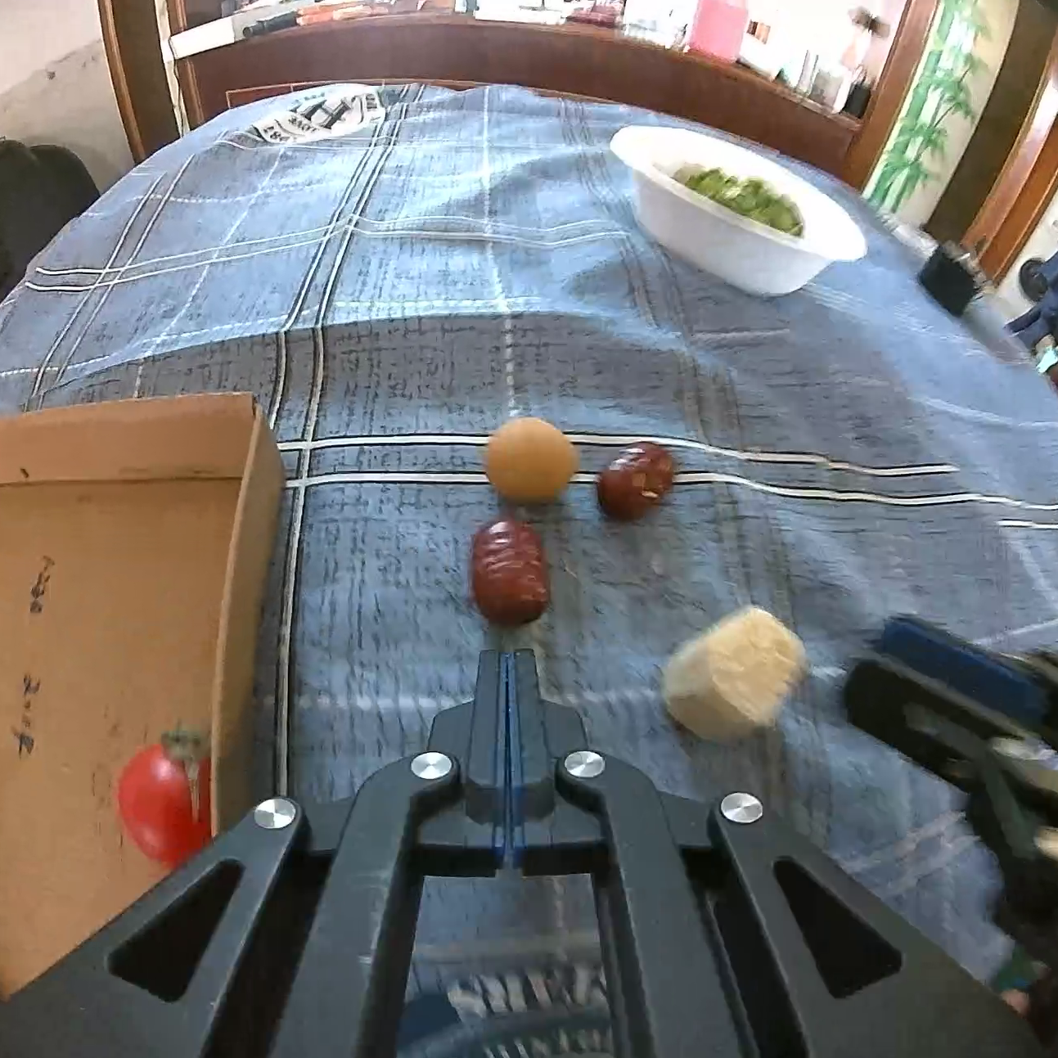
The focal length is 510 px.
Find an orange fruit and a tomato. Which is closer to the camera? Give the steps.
Orange fruit: pixel (529, 459), depth ~ 14.5 cm
Tomato: pixel (159, 803), depth ~ 8.3 cm
Comparison: 8.3 < 14.5
Answer: tomato
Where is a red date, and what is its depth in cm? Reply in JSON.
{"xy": [510, 570], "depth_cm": 12.9}
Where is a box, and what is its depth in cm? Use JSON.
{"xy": [78, 587], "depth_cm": 12.7}
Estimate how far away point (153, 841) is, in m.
0.081
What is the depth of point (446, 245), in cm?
22.0
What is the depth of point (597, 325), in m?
0.186
